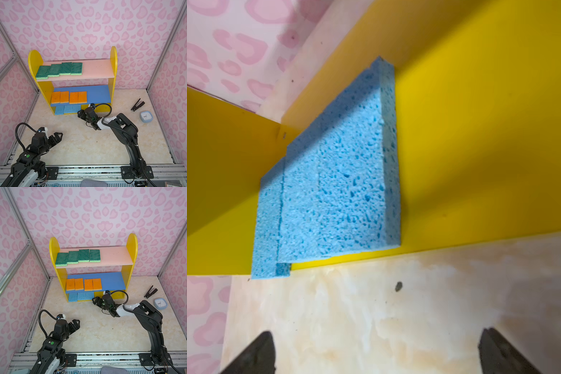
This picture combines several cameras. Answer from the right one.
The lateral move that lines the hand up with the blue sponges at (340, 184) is 2.5 centimeters to the left.
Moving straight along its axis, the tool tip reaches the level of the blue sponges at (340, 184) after 10.1 centimeters.
